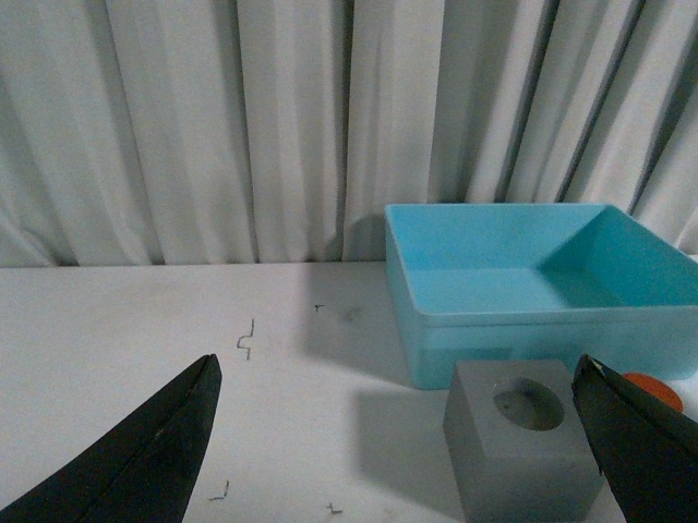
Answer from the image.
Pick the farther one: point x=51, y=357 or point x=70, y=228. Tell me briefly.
It's point x=70, y=228.

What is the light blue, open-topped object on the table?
It is a rectangular bin or box with an open top.

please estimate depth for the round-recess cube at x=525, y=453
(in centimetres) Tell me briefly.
It's roughly 27.5 cm from the lens.

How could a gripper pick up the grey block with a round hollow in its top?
Close the fingers on two opposite flat sides of the block, keep clear of the nearby bin, and lift straight up.

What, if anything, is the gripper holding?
Nothing that can be seen

